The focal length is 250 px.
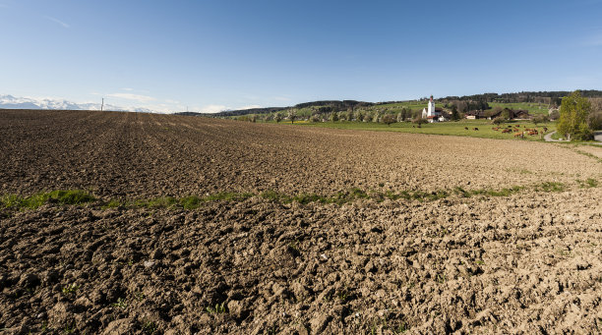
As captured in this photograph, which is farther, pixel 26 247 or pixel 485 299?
pixel 26 247

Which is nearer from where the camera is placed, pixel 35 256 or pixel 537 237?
pixel 35 256

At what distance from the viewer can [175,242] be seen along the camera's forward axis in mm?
7039

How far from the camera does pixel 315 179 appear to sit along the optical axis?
49.3 ft

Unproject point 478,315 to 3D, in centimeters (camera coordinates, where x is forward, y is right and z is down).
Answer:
(441, 308, 258)

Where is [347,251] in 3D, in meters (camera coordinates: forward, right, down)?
(6.77, 1.25, 2.23)

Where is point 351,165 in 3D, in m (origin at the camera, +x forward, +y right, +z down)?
(20.05, 4.00, -0.16)

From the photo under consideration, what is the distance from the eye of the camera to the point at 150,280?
17.9 ft

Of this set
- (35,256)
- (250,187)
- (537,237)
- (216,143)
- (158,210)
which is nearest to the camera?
(35,256)

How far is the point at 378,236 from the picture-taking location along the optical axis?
25.1ft

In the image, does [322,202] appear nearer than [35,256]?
No

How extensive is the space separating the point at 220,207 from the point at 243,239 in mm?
2851

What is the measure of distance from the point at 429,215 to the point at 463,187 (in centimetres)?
666

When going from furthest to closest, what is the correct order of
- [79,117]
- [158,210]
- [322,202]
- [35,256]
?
[79,117], [322,202], [158,210], [35,256]

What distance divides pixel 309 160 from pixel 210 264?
16093 millimetres

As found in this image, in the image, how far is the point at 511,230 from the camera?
7738mm

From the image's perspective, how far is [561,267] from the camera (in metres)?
5.46

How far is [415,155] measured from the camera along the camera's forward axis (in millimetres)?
27000

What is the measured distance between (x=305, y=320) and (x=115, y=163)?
17.5m

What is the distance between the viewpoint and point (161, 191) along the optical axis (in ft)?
38.1

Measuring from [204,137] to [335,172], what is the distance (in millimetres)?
26336

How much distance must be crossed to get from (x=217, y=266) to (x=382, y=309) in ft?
12.4

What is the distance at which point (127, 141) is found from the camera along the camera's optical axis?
89.6 feet
